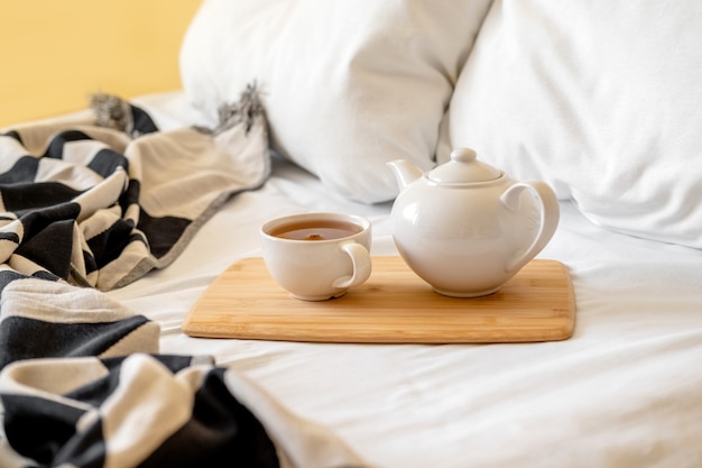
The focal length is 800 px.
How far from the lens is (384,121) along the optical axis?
1.00 meters

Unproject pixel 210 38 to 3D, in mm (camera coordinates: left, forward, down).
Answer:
(249, 1423, -345)

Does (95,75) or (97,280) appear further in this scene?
(95,75)

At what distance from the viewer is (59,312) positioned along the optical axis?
63 centimetres

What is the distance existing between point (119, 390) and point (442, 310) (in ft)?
1.03

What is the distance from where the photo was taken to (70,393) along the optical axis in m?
0.49

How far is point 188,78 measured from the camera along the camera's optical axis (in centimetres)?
149

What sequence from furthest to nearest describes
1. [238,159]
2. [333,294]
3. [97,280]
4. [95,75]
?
[95,75]
[238,159]
[97,280]
[333,294]

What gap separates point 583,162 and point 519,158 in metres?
0.08

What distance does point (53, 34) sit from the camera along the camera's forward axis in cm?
209

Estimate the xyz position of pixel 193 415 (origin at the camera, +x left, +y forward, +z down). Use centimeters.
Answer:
(9, 47, 11)

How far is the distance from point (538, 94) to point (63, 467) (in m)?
0.63

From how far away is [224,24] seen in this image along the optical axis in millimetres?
1403

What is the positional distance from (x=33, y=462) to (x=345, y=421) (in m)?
0.19

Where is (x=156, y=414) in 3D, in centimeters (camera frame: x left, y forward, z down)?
(11, 43, 10)

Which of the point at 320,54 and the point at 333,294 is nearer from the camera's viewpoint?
the point at 333,294

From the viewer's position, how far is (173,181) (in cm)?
116

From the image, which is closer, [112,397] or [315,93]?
[112,397]

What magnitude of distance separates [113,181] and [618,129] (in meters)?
0.60

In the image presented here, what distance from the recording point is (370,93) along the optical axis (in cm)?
100

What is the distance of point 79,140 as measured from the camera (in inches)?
47.7

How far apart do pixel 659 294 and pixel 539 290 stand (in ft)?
0.34

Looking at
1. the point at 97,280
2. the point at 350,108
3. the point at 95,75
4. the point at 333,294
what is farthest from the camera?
the point at 95,75
